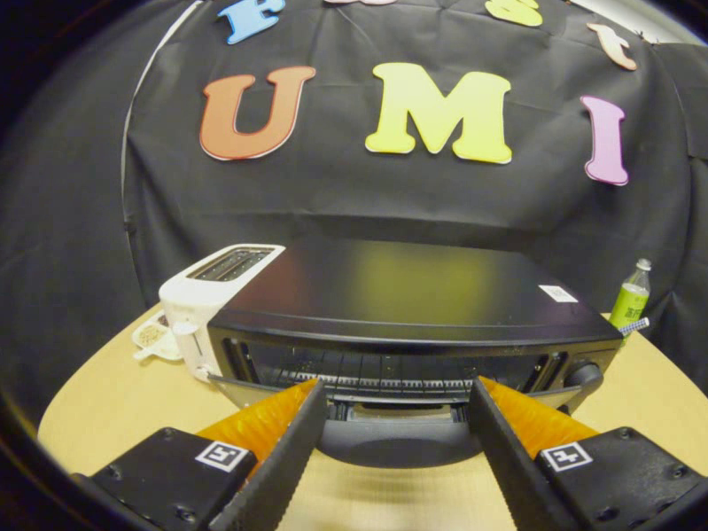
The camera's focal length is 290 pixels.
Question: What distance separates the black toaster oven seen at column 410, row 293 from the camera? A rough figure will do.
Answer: 9 in

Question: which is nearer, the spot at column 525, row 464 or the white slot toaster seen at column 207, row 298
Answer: The spot at column 525, row 464

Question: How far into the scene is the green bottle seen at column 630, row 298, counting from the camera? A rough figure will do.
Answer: 12 in

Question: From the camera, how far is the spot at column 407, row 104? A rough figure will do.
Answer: 21 in

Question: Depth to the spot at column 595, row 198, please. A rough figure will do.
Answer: 20 in

